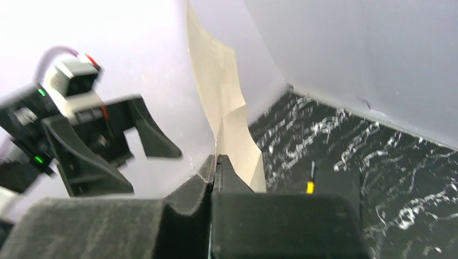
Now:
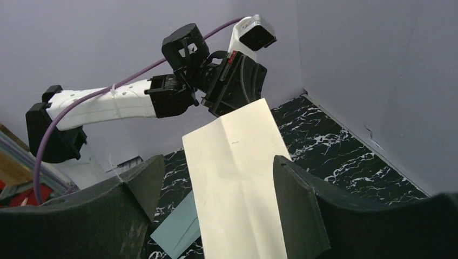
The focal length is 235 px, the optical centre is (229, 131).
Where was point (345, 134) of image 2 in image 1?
[342, 112]
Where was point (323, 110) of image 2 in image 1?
[312, 97]
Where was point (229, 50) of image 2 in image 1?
moved
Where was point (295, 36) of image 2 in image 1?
[257, 35]
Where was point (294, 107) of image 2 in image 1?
[282, 105]
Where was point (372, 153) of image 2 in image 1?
[376, 123]
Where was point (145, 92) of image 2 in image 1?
moved
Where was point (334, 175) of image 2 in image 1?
[343, 161]
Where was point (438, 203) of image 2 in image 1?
on the gripper
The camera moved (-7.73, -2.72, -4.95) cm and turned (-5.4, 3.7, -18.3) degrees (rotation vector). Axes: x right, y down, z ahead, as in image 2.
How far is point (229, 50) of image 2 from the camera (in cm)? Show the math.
In image 1: it moved, so can't triangulate
Depth ≈ 35.7 cm
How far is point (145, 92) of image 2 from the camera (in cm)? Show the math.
In image 1: it moved, so can't triangulate
Depth ≈ 41.1 cm
